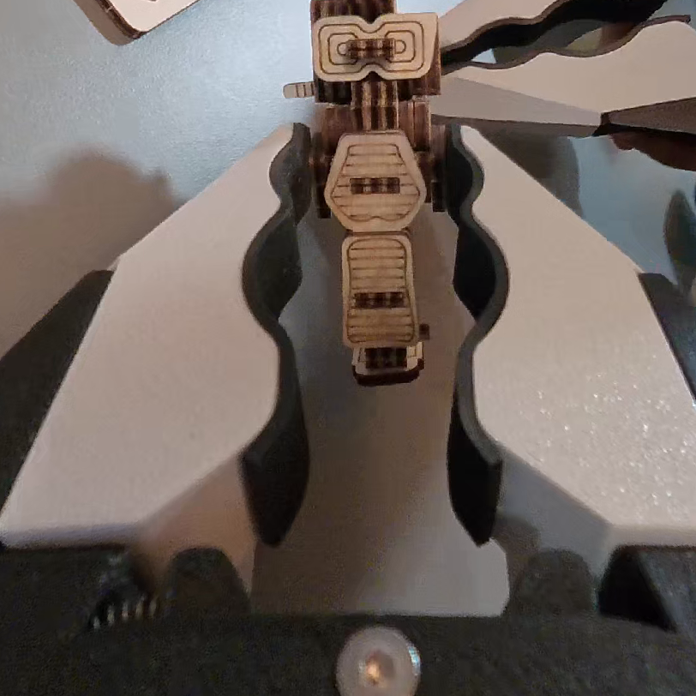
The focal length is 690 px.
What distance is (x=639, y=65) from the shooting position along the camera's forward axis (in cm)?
18.5

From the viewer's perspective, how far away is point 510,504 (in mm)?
75

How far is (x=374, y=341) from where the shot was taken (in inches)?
5.27

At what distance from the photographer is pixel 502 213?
103mm

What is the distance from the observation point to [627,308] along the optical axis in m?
0.09

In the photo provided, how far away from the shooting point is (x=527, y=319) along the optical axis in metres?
0.09

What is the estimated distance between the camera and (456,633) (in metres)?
0.06

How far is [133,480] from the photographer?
7.3 cm

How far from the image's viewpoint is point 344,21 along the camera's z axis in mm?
123
